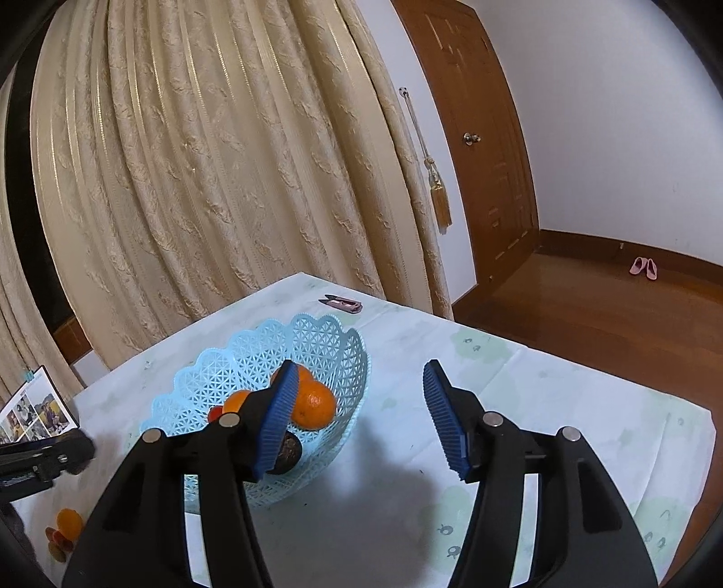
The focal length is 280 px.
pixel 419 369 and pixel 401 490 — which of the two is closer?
pixel 401 490

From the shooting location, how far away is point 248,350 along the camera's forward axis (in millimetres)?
282

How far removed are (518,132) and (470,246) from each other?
1165 millimetres

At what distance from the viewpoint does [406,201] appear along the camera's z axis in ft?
2.954

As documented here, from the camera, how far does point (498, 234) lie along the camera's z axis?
1.575 meters

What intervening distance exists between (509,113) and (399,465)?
2.254m

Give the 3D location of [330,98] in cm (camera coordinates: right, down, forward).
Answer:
(-9.3, -64.9, 74.3)

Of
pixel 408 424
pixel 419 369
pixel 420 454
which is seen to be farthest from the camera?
pixel 419 369

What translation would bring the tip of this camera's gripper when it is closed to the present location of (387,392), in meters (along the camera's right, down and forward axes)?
(0.023, 0.043, 0.093)

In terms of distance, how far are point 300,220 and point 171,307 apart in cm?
46.3

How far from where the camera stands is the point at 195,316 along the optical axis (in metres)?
0.637

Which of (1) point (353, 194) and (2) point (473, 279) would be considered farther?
(2) point (473, 279)

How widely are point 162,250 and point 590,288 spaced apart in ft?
7.006

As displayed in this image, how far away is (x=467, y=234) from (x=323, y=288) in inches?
45.36

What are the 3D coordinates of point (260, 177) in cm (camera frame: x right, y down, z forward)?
(-29.1, -35.5, 73.7)

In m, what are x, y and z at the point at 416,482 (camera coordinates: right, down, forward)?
(0.036, 0.115, 0.141)

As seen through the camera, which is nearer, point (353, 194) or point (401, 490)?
point (401, 490)

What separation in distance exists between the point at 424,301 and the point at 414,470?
36.05 inches

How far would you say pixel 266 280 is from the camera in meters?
0.784

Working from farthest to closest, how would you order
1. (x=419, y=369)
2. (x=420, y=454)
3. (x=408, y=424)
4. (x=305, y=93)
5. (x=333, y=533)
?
(x=305, y=93) → (x=419, y=369) → (x=408, y=424) → (x=420, y=454) → (x=333, y=533)

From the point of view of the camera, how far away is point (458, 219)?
1.322 meters

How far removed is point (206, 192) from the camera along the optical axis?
23.08 inches

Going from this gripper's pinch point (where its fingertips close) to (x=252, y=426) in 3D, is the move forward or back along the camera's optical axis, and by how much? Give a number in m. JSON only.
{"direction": "back", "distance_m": 0.055}

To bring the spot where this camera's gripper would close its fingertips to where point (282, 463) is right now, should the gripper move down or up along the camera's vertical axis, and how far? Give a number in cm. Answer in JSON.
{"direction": "down", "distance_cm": 7.9}

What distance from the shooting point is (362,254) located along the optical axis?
891mm

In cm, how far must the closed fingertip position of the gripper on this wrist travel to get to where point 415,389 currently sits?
10.5

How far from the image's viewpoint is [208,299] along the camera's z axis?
0.699 meters
